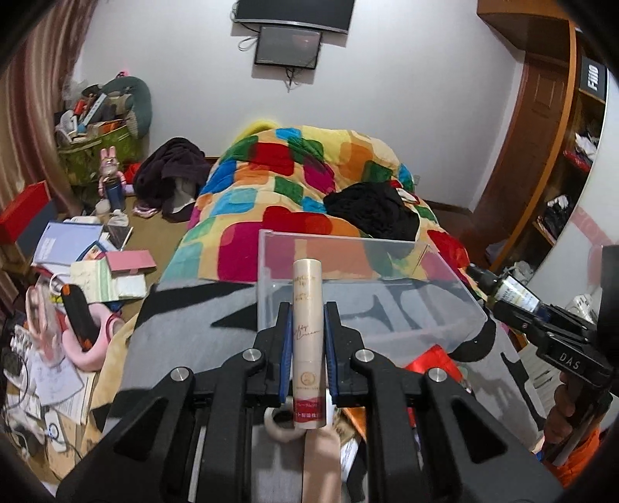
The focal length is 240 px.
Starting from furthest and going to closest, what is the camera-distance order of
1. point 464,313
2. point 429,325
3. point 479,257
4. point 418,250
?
point 479,257 > point 418,250 > point 429,325 > point 464,313

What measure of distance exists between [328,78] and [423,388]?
1746 millimetres

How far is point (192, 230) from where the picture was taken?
55.0cm

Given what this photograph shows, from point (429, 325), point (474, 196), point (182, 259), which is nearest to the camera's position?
point (429, 325)

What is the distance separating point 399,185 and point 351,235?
541 mm

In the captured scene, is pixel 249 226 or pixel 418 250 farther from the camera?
pixel 249 226

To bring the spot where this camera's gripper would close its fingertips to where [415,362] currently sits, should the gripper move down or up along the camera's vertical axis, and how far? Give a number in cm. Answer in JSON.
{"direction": "down", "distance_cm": 7.9}

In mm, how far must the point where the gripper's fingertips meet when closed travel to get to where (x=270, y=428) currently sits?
124

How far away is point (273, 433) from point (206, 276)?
12.25 inches

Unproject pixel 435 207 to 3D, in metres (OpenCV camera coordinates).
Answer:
(1.266, -0.425, 2.135)

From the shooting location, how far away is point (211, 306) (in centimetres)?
26.5

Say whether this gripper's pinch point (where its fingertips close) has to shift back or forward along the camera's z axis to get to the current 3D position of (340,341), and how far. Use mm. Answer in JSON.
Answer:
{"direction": "back", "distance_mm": 45}

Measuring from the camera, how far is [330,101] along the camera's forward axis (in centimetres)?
143.5

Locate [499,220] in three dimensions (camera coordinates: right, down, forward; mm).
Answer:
(1771, -272, 1697)

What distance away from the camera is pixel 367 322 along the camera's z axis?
289mm

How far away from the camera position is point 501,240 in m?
1.66

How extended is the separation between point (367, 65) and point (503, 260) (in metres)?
1.59

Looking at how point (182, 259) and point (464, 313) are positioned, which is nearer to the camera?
point (464, 313)

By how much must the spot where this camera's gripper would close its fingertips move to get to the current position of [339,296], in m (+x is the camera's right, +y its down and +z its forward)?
(0.041, 0.030, 0.192)

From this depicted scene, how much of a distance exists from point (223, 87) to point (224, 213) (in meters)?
1.26

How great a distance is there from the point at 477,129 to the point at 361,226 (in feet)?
6.53

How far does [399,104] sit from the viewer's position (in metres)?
1.46

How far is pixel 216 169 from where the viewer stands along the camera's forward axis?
0.72 meters

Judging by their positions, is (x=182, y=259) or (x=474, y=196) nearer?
(x=182, y=259)

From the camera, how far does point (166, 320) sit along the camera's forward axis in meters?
0.24

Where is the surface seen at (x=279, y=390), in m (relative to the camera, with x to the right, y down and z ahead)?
(-0.009, 0.043, 0.063)

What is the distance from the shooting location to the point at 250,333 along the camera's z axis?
0.24m
